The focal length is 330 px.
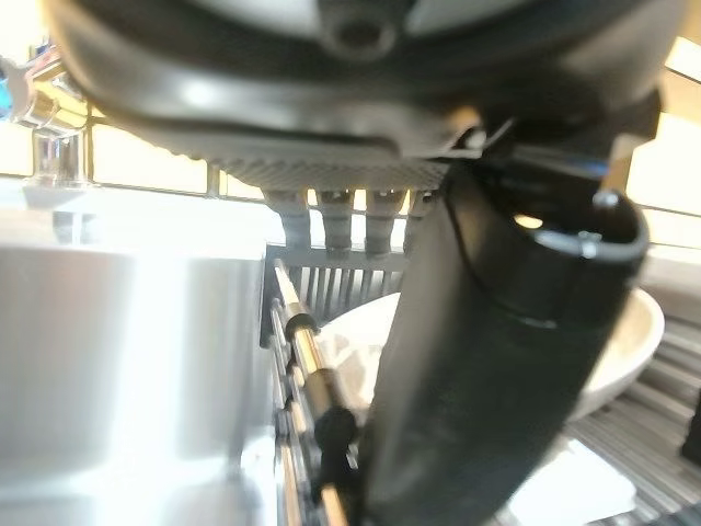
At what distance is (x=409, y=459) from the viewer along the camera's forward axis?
0.227ft

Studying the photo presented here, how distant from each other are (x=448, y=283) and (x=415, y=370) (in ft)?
0.06

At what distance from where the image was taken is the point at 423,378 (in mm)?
62

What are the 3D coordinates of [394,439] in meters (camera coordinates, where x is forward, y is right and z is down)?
(0.070, 0.006, 0.034)

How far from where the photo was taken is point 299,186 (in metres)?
0.08

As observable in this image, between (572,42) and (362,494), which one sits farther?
(362,494)

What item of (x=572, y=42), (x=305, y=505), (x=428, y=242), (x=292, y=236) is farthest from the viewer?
(x=292, y=236)

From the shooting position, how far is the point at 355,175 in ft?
0.23

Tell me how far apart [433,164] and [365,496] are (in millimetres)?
73

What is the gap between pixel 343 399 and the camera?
0.272ft

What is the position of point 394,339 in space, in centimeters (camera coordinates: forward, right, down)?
(6.9, 0.6, 1.3)

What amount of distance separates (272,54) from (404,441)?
72mm

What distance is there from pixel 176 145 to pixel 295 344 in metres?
0.07

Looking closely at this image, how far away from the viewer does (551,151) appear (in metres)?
0.05

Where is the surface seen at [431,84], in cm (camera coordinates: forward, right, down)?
(4.6, 0.9, -2.7)

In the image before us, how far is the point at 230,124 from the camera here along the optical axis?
5.6cm

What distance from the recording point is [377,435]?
0.07 meters

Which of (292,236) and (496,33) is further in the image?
(292,236)

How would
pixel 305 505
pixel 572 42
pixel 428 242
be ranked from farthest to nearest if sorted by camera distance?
pixel 305 505 > pixel 428 242 > pixel 572 42

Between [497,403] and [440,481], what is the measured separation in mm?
23

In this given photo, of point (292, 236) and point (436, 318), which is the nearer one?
point (436, 318)

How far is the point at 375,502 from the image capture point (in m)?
0.07
